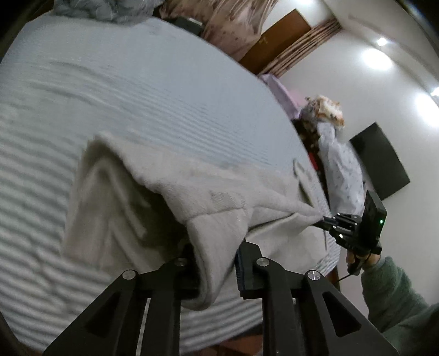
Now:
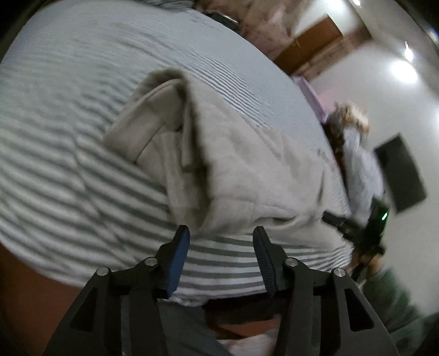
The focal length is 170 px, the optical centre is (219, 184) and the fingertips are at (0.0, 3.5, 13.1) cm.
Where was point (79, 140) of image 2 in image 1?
[40, 254]
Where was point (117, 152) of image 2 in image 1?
[78, 260]
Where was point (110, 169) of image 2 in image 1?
[80, 281]
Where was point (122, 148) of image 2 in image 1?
[81, 255]
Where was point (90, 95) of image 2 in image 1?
[33, 192]
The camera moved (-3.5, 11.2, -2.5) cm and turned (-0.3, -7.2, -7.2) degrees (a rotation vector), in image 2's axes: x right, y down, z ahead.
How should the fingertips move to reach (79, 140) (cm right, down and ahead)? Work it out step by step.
Match in image 1: (40, 254)
Lens distortion: too large to triangulate
Depth ≈ 15.0 cm
Right of the camera ≈ -17.3 cm
Down from the camera ≈ -5.4 cm
Offset = (right, down, depth) − fingertips = (-17.3, -5.4, 15.0) − (0.0, 3.5, 13.1) = (-17.3, -8.9, 1.9) cm
Between the fingers? no
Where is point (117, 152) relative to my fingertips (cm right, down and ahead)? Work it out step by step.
Match in image 1: (78, 260)
Lens distortion: too large to triangulate
Depth ≈ 17.6 cm
Right of the camera ≈ -12.4 cm
Down from the camera ≈ -3.9 cm
Offset = (right, down, depth) − fingertips = (-12.4, -3.9, 17.6) − (0.0, 3.5, 13.1) = (-12.4, -7.4, 4.5) cm
Between the fingers? no
